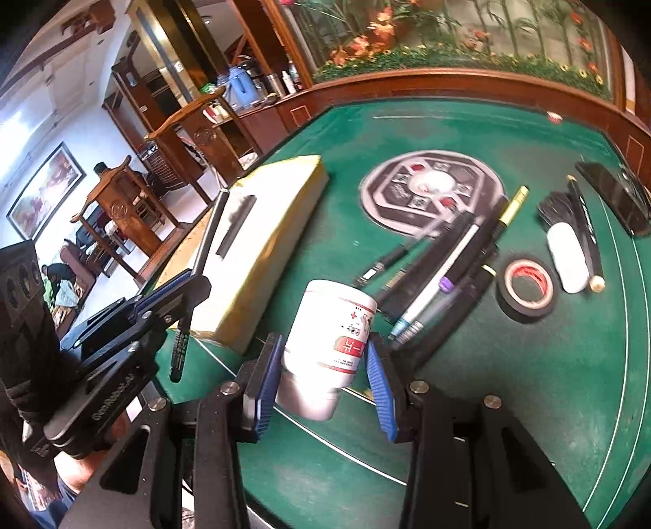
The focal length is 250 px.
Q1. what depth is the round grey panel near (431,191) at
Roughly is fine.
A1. 28 centimeters

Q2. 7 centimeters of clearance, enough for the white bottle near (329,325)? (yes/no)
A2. yes

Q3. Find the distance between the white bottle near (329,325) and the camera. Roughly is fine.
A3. 10 centimeters

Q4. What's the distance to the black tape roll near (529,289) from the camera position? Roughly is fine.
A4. 17 centimeters

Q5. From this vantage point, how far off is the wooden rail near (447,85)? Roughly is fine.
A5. 83 centimeters

